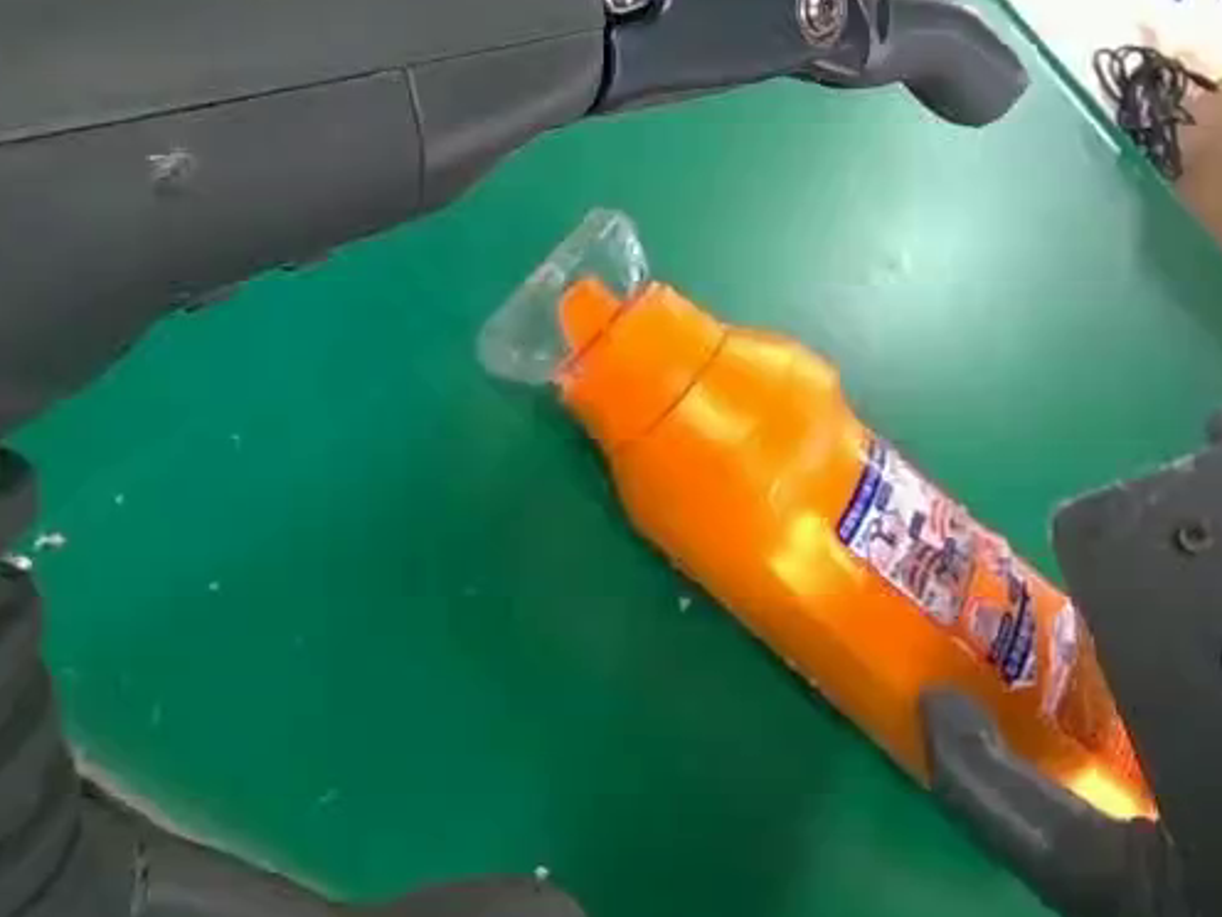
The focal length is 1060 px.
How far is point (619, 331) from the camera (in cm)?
31.3
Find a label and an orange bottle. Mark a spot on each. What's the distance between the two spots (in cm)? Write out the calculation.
Label: at (912, 533), depth ~ 32.6 cm
Orange bottle: at (789, 509), depth ~ 31.0 cm
Difference across the image ~ 4.0 cm
Depth difference = 32.6 - 31.0 = 1.6 cm
Straight-line distance = sqrt(difference across the image**2 + depth difference**2) = sqrt(4.0**2 + 1.6**2) = 4.3 cm
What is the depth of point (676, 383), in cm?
31.1
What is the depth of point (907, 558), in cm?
32.1
